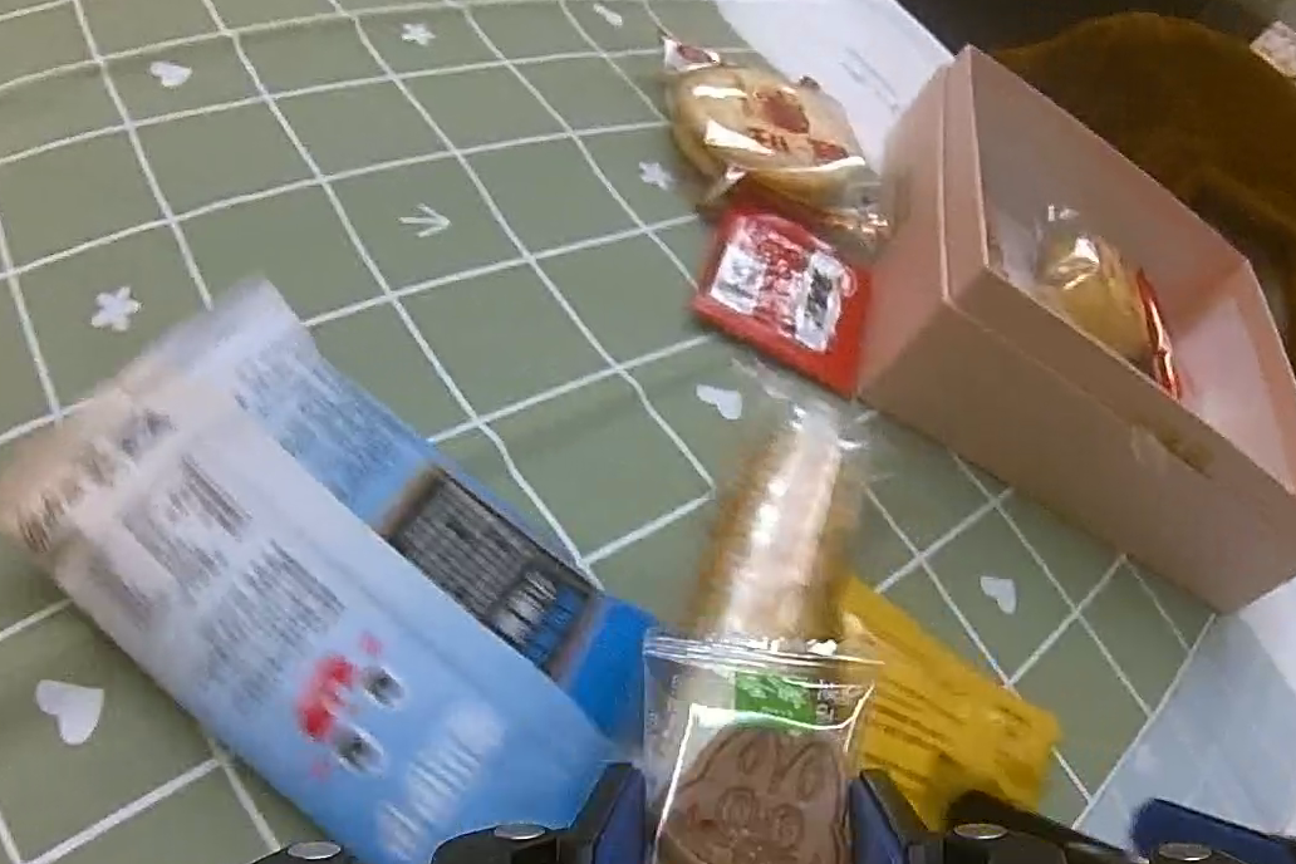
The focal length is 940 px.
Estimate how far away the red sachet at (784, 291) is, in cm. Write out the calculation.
Real span ≈ 6.3 cm
Endpoints: (710, 251), (863, 335)
Span in pixels = √((863 − 710)² + (335 − 251)²) = 175 px
Distance = focal length × real span / span in pixels = 940 × 6.3 / 175 = 33.8 cm
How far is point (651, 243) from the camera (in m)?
0.31
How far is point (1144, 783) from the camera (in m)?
0.30
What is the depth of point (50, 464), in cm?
16.0
